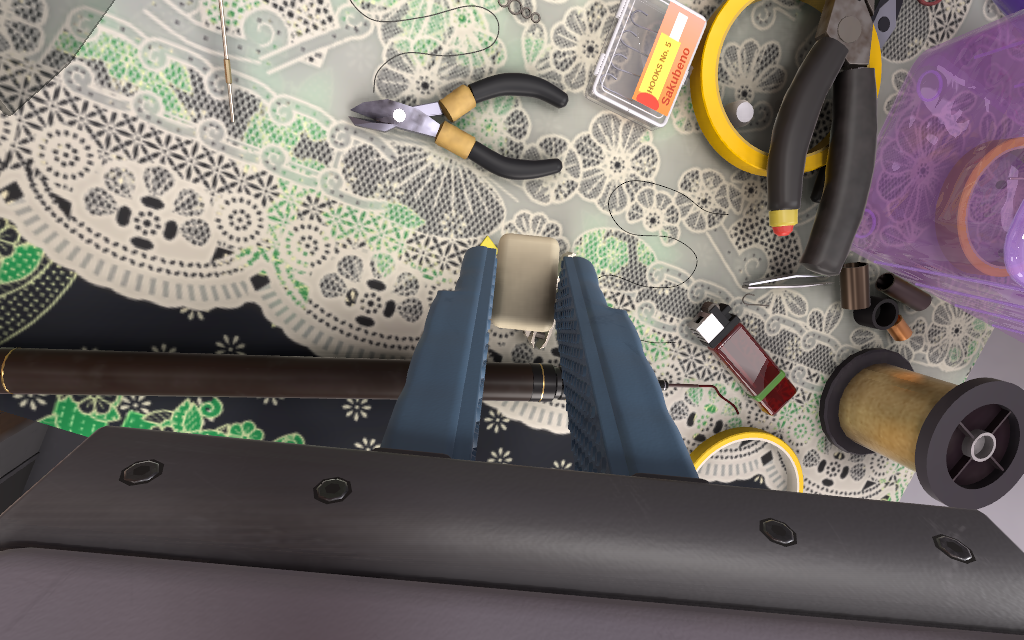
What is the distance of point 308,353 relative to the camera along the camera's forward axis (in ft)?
0.90

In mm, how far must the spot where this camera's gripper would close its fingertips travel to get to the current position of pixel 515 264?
8

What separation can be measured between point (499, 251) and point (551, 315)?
3.2cm

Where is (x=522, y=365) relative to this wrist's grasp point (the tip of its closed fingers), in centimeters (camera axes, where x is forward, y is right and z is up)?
(8.0, 0.0, -3.8)

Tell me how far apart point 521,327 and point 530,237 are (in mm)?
36

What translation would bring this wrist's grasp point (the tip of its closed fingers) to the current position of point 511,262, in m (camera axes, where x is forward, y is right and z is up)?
(0.002, -0.006, 0.007)

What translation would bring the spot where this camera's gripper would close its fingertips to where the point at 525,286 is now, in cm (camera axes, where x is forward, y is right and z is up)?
(0.0, 0.0, -0.2)

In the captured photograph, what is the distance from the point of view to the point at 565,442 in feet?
1.03

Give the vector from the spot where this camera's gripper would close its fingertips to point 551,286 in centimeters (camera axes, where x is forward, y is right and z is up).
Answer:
(0.1, 1.0, -0.2)

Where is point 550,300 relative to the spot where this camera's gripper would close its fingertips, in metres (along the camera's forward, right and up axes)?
(-0.001, 0.009, -0.007)

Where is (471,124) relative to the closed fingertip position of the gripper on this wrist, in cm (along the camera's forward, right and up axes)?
(6.4, -2.5, 8.2)

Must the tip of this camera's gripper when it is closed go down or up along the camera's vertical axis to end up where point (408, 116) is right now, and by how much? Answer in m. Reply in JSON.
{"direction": "up", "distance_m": 0.081}

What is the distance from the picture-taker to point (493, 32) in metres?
0.27

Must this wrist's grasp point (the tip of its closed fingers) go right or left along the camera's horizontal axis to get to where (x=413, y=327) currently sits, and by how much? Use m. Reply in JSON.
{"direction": "left", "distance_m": 0.056}

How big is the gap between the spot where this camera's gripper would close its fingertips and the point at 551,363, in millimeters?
105

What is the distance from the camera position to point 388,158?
0.874 feet

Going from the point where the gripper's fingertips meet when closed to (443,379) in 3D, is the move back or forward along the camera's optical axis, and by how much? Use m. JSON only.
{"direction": "back", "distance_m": 0.091}

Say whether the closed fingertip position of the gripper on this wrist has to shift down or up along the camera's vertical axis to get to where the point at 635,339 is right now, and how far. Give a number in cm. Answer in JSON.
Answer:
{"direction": "down", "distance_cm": 1.9}

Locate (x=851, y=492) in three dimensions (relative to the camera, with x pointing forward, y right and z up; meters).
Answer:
(0.368, 0.227, -0.115)

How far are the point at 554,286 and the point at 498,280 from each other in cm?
2.1
